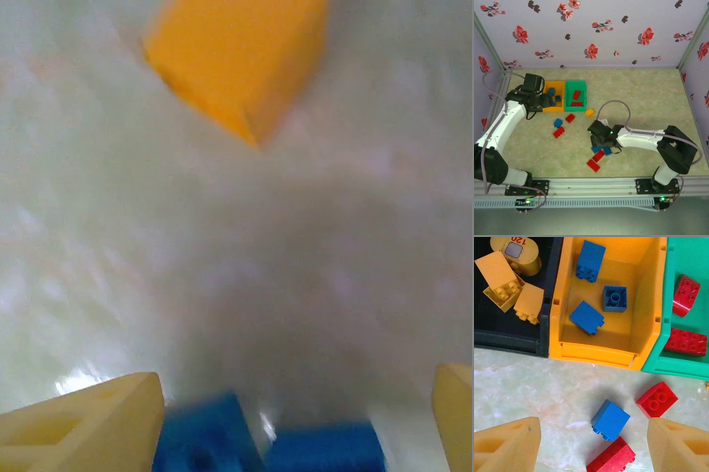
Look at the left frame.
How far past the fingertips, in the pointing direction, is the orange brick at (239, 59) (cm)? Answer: 3.1 cm in the pointing direction.
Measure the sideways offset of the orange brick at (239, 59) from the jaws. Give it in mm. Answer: 14 mm to the left, approximately.
